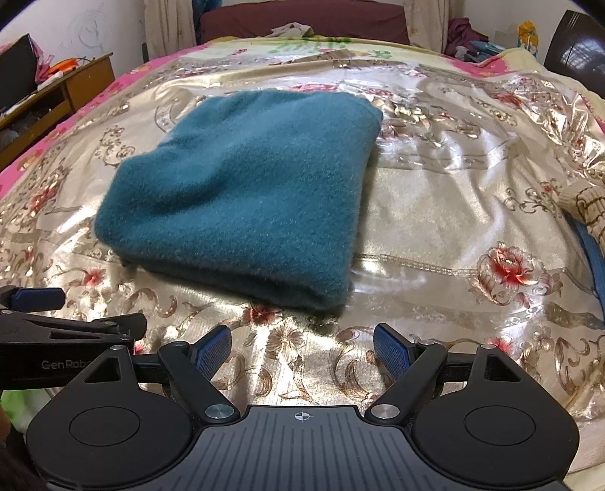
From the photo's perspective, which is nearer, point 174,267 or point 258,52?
point 174,267

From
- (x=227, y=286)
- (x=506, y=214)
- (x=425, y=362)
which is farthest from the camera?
(x=506, y=214)

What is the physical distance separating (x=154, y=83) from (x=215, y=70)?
0.612 ft

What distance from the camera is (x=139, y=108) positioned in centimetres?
47.5

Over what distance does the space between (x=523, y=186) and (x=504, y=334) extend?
242mm

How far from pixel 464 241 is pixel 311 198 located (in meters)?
0.160

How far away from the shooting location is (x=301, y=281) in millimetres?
170

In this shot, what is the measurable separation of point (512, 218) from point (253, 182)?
27.3 centimetres

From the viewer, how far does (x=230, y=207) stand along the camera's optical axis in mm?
195

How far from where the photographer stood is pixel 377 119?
30.2 cm

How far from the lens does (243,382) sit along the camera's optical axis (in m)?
0.157

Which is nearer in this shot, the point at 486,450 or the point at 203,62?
the point at 486,450

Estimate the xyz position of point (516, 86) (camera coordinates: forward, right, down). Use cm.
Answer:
(56.5, 66.9, -54.9)

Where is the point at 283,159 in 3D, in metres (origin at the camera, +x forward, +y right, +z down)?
(0.205, -0.016, -0.077)

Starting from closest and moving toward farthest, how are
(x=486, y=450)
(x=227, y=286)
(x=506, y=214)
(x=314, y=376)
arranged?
(x=486, y=450) → (x=314, y=376) → (x=227, y=286) → (x=506, y=214)

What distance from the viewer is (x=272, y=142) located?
215 millimetres

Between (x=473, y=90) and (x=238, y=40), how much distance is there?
1.076 meters

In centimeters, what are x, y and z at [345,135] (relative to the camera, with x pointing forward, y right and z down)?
(23.2, 3.7, -11.2)

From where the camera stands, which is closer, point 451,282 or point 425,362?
point 425,362

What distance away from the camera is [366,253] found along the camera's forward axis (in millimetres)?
233

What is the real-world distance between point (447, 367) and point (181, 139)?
277 millimetres

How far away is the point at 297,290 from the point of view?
0.591ft

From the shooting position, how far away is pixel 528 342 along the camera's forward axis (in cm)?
15.4
